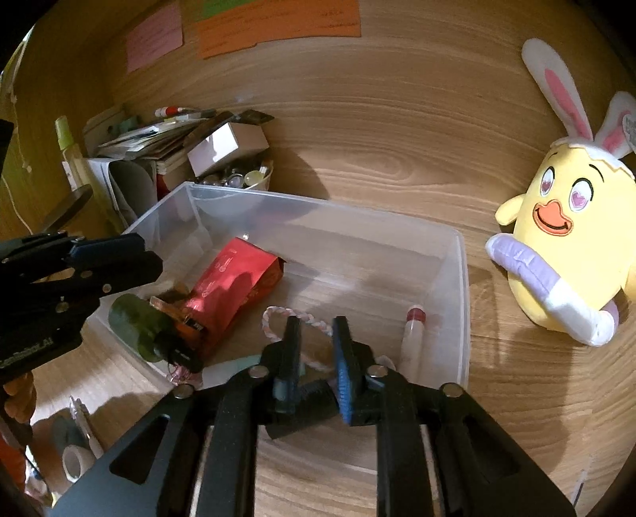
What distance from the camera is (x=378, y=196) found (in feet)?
0.947

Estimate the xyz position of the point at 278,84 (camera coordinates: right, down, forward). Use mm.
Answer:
(-41, -208, 227)

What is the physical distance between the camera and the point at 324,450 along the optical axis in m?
0.122

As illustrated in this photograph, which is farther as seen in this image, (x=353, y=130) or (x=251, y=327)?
(x=353, y=130)

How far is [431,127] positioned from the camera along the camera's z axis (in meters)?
0.208

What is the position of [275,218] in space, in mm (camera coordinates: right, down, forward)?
(-32, -38, 203)

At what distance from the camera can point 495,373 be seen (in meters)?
0.142

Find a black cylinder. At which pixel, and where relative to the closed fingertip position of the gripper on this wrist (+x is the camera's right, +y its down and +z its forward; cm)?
[314, 402], offset (-0.1, 4.1, -0.7)

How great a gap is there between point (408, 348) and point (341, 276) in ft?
0.297

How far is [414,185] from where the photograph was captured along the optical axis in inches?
10.32

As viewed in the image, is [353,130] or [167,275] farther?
[353,130]

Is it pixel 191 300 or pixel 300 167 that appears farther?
pixel 300 167

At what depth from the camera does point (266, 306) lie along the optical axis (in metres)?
0.204

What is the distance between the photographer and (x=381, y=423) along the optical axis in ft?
0.184

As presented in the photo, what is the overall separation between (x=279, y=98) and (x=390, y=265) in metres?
0.226

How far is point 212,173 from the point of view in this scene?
25.6 centimetres

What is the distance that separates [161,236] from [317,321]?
166 mm

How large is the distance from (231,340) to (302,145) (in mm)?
232
